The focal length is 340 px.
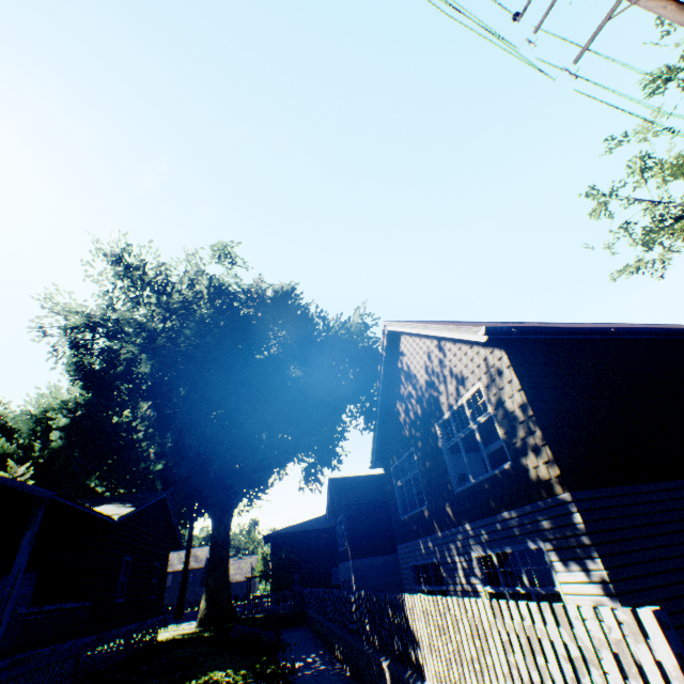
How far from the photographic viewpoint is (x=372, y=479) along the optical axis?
27.1 meters

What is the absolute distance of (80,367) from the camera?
2511 centimetres

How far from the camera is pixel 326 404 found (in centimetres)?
3334

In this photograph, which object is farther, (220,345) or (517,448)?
(220,345)

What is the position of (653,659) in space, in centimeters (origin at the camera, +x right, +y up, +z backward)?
(227, -232, -250)

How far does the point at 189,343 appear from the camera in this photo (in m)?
28.2

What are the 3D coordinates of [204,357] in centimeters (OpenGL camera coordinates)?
(-1171, -132, -2917)

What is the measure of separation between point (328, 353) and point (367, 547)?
1711cm

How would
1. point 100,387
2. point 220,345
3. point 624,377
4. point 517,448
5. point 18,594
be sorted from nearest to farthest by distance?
point 517,448 → point 624,377 → point 18,594 → point 100,387 → point 220,345

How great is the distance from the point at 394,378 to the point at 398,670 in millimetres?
9074

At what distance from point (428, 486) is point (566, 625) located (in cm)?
854

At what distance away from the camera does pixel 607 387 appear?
25.1 ft

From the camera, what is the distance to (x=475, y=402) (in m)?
16.4

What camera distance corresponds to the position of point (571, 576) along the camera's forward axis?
6016 mm

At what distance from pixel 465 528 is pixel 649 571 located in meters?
4.28

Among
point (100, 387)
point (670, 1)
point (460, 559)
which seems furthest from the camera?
point (100, 387)

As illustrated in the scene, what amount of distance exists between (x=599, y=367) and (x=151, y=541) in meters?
21.3

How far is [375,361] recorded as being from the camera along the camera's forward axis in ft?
93.7

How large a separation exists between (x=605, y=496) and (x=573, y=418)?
1485 mm

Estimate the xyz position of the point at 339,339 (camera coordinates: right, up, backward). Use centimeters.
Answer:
(-26, 26, -3278)

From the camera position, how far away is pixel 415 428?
12.4 meters

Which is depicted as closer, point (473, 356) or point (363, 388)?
point (473, 356)
